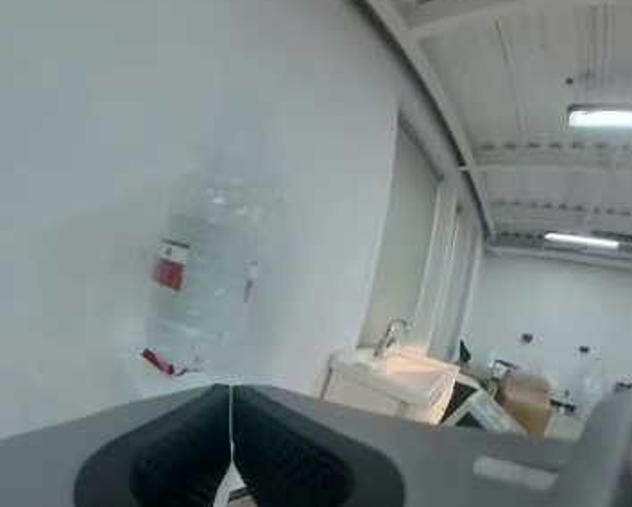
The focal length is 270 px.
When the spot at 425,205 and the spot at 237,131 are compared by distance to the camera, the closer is the spot at 237,131.
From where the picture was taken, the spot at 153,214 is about 0.62m away.
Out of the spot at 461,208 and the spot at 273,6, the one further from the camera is the spot at 461,208.
